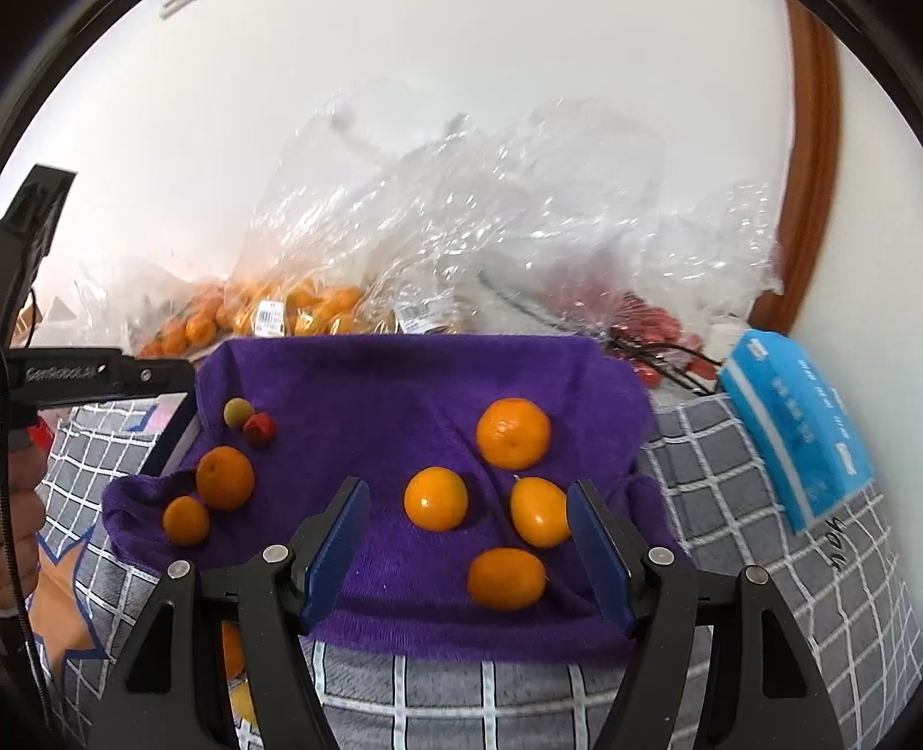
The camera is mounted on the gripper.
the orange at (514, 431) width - 4.3 cm
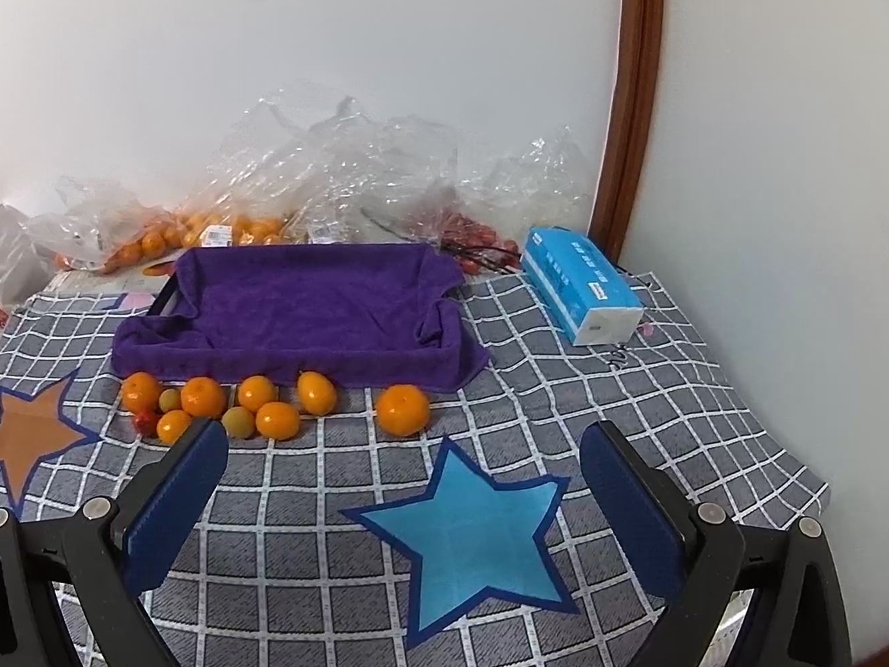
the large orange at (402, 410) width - 4.2 cm
